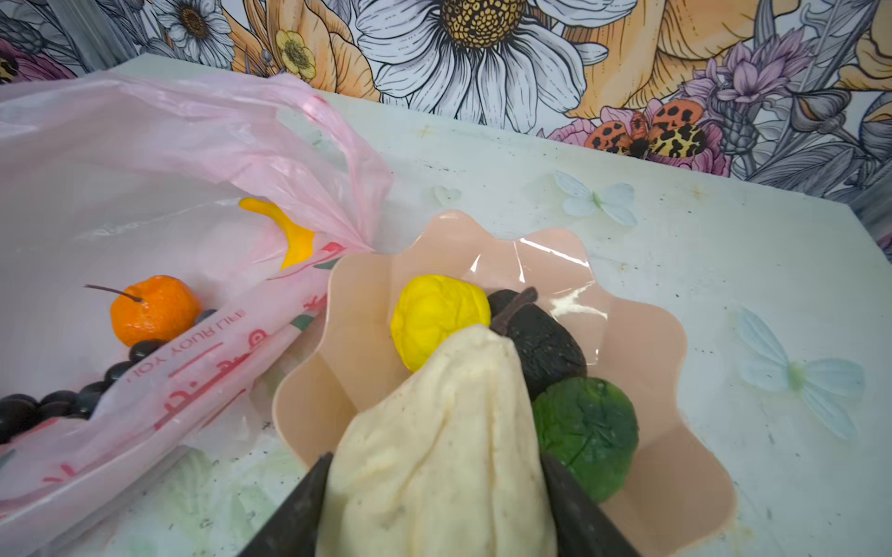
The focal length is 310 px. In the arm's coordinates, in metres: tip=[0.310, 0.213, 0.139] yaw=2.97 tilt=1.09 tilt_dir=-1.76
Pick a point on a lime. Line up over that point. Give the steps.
Lime: at (584, 424)
Going straight down, the gripper lands at: (433, 474)
Error right in the picture ≈ 0.083 m
Error up in the picture ≈ 0.031 m
Picture right, in the arm's axes = (cos(yaw), sin(yaw)) = (cos(2.97), sin(2.97)) = (-0.985, 0.171)
Picture up, in the arm's axes = (-sin(yaw), cos(yaw)) = (-0.171, -0.985)
Move = error right · picture right + error up · picture up = 0.083 · (-0.985, 0.171) + 0.031 · (-0.171, -0.985) = (-0.087, -0.016) m
Target = tip + move = (0.310, 0.213) + (-0.087, -0.016) = (0.223, 0.197) m
Distance to move = √((-0.087)² + (-0.016)²) = 0.088 m
Lined up to begin with (within 0.02 m)? 0.088 ≥ 0.02, so no
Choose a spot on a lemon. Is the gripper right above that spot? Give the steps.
Lemon: at (437, 318)
Going straight down, the gripper lands at: (433, 474)
Error right in the picture ≈ 0.005 m
Error up in the picture ≈ 0.089 m
Picture right, in the arm's axes = (cos(yaw), sin(yaw)) = (cos(2.97), sin(2.97)) = (-0.985, 0.171)
Picture up, in the arm's axes = (-sin(yaw), cos(yaw)) = (-0.171, -0.985)
Move = error right · picture right + error up · picture up = 0.005 · (-0.985, 0.171) + 0.089 · (-0.171, -0.985) = (-0.020, -0.087) m
Target = tip + move = (0.310, 0.213) + (-0.020, -0.087) = (0.290, 0.126) m
Distance to move = √((-0.020)² + (-0.087)²) = 0.089 m
Lined up (within 0.02 m)? 0.089 ≥ 0.02, so no
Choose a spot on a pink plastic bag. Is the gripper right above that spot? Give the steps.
Pink plastic bag: at (144, 144)
Going straight down, the gripper lands at: (433, 474)
Error right in the picture ≈ -0.210 m
Error up in the picture ≈ 0.206 m
Picture right, in the arm's axes = (cos(yaw), sin(yaw)) = (cos(2.97), sin(2.97)) = (-0.985, 0.171)
Picture up, in the arm's axes = (-sin(yaw), cos(yaw)) = (-0.171, -0.985)
Move = error right · picture right + error up · picture up = -0.210 · (-0.985, 0.171) + 0.206 · (-0.171, -0.985) = (0.172, -0.239) m
Target = tip + move = (0.310, 0.213) + (0.172, -0.239) = (0.482, -0.026) m
Distance to move = √(0.172² + (-0.239)²) = 0.294 m
Lined up (within 0.02 m)? 0.294 ≥ 0.02, so no
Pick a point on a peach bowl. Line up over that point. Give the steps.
Peach bowl: at (675, 337)
Going straight down, the gripper lands at: (433, 474)
Error right in the picture ≈ 0.163 m
Error up in the picture ≈ 0.084 m
Picture right, in the arm's axes = (cos(yaw), sin(yaw)) = (cos(2.97), sin(2.97)) = (-0.985, 0.171)
Picture up, in the arm's axes = (-sin(yaw), cos(yaw)) = (-0.171, -0.985)
Move = error right · picture right + error up · picture up = 0.163 · (-0.985, 0.171) + 0.084 · (-0.171, -0.985) = (-0.175, -0.055) m
Target = tip + move = (0.310, 0.213) + (-0.175, -0.055) = (0.135, 0.158) m
Distance to move = √((-0.175)² + (-0.055)²) = 0.183 m
Lined up to begin with (within 0.02 m)? 0.183 ≥ 0.02, so no
